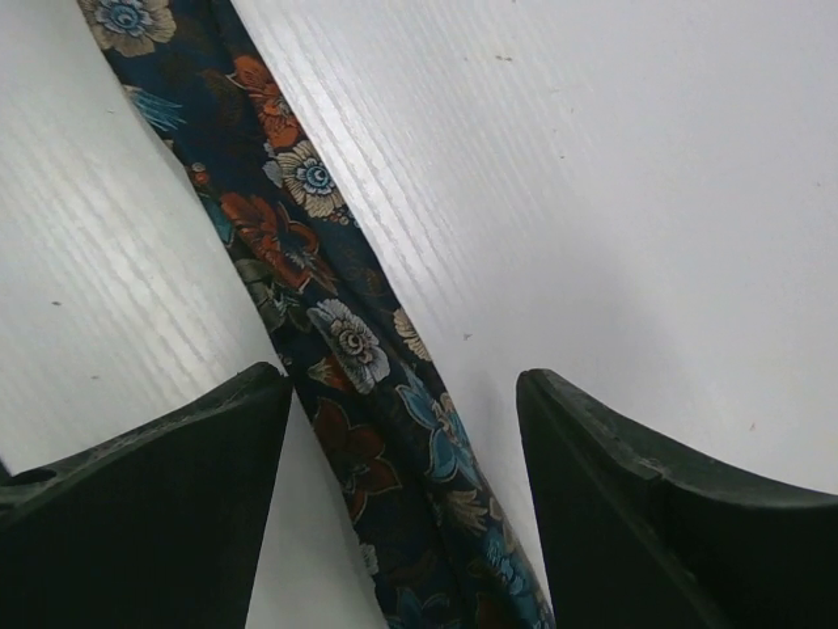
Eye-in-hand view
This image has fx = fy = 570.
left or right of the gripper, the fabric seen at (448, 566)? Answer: right
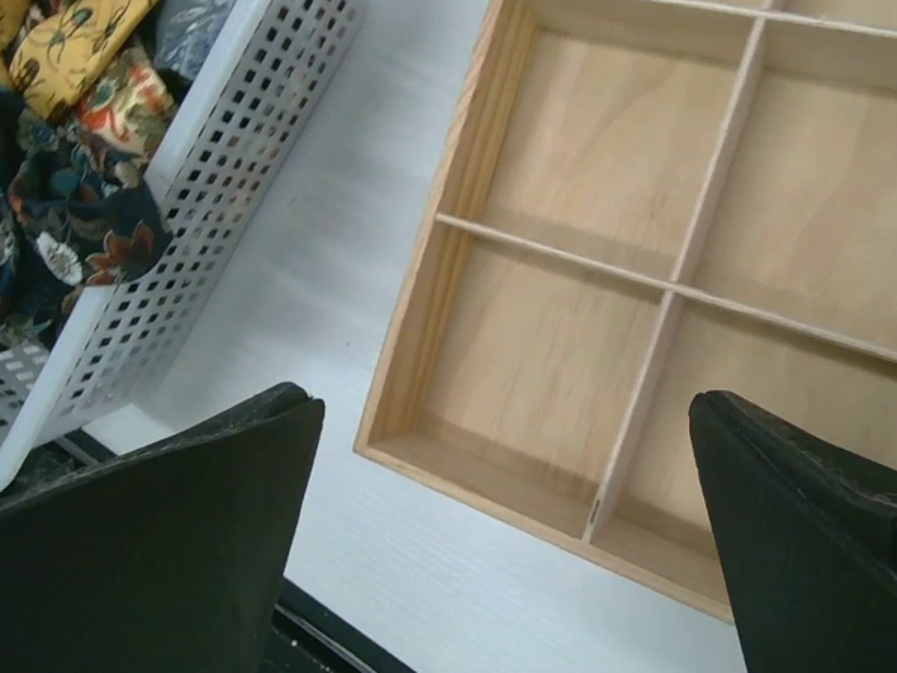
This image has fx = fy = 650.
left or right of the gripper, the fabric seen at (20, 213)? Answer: left
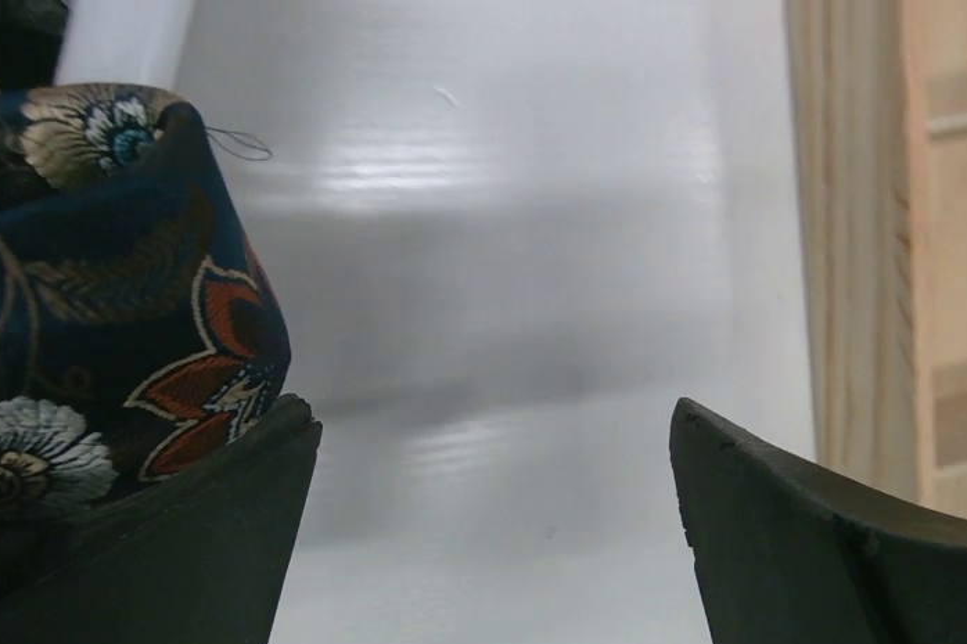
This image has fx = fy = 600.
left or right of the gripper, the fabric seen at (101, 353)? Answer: left
